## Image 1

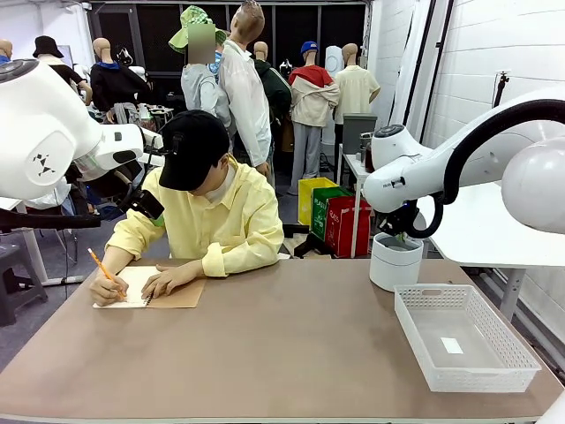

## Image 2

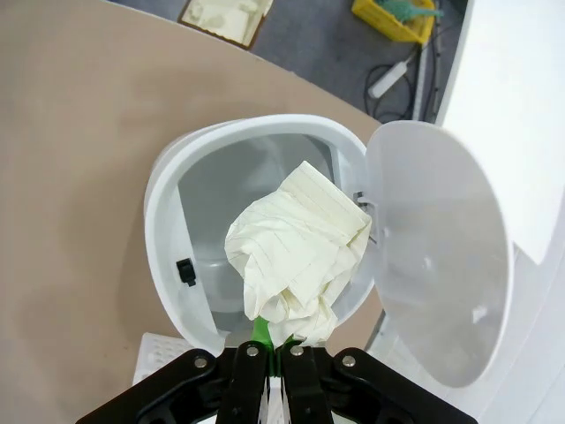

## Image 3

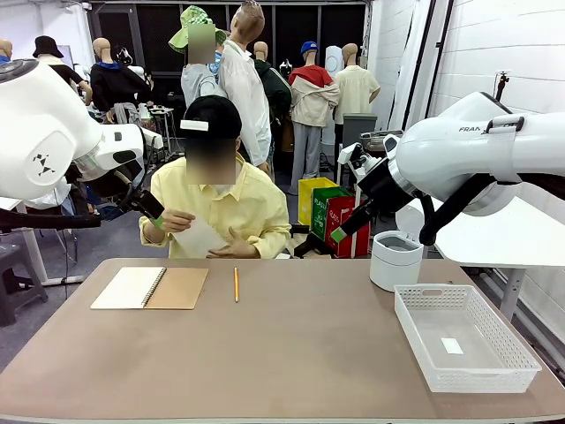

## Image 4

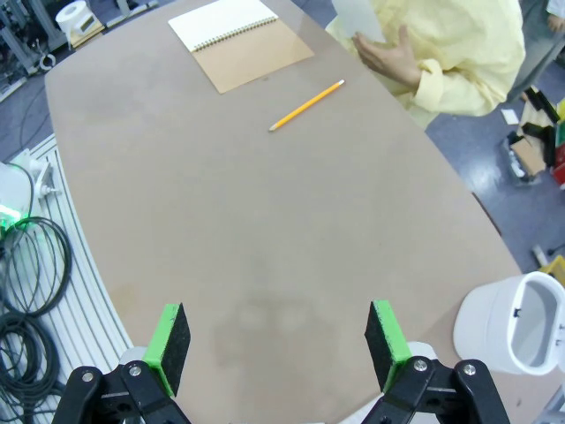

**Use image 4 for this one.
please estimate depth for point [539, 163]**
~142.2 centimeters

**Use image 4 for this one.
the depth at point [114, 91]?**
~53.6 centimeters

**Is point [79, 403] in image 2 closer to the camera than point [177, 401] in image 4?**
yes

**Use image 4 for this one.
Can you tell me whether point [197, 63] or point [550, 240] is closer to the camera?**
point [197, 63]

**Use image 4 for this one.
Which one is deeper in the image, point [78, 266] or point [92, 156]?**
point [78, 266]

